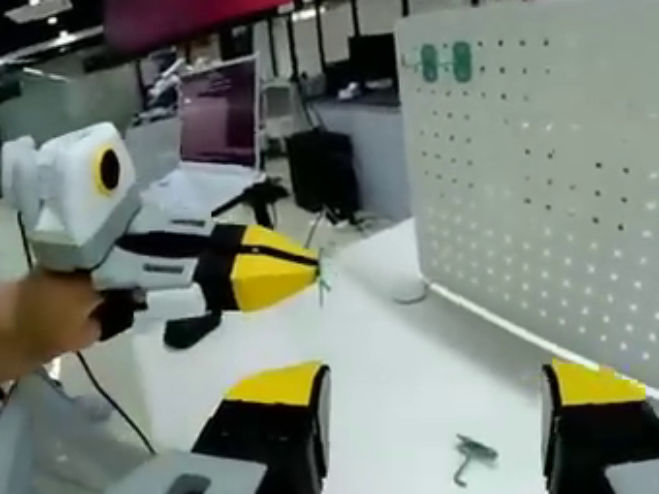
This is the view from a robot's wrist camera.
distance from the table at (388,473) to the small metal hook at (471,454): 77 mm
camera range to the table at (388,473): 334 mm
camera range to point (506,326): 469 mm
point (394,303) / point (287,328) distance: 153 mm
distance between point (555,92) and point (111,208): 344 mm
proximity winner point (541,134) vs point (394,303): point (541,134)
